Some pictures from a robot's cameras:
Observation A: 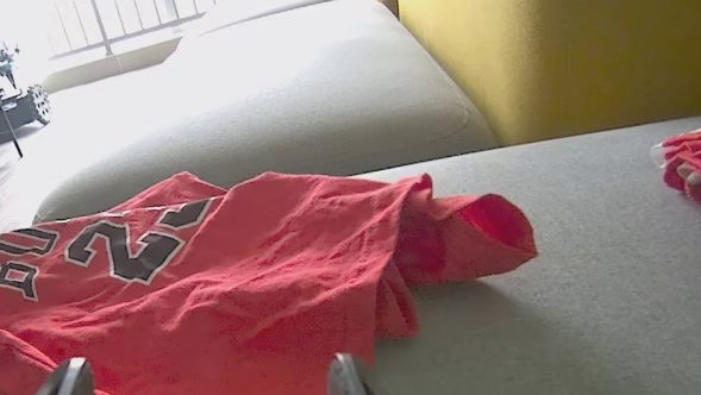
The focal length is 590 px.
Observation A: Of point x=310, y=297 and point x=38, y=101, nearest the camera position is point x=310, y=297.
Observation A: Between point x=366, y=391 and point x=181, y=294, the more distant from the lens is point x=181, y=294.
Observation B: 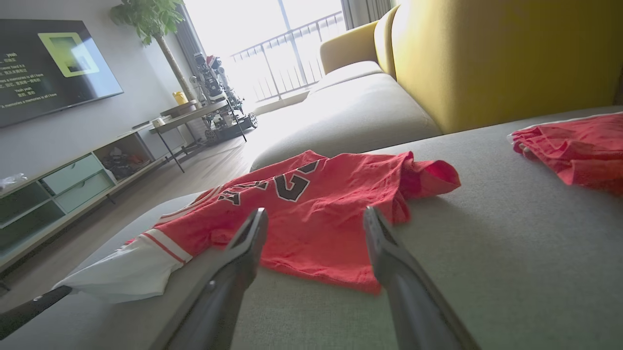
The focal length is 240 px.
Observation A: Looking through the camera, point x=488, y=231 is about 0.29 m away.
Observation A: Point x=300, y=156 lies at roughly 0.69 m from the camera.
